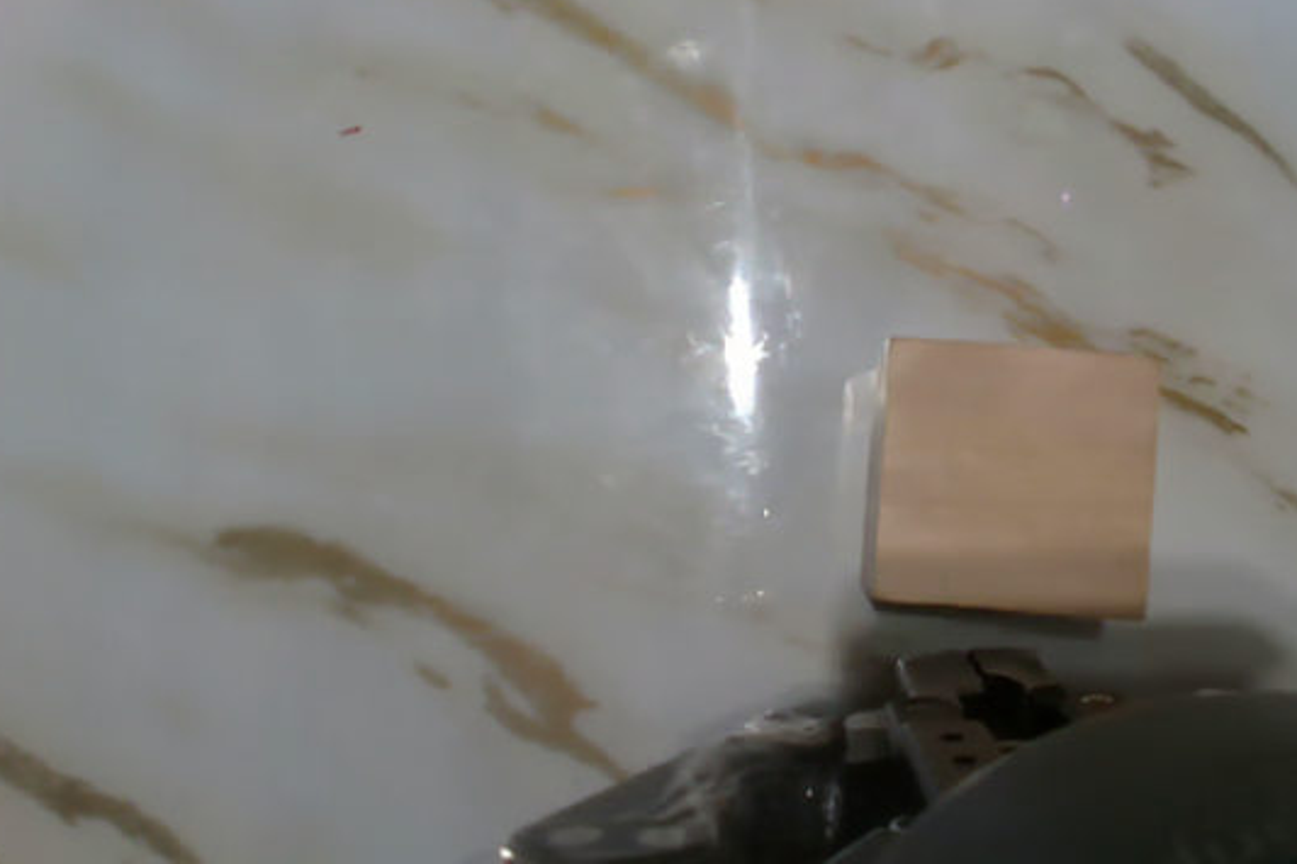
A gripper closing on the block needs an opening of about 5.1 centimetres.
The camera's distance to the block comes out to 20.1 centimetres.
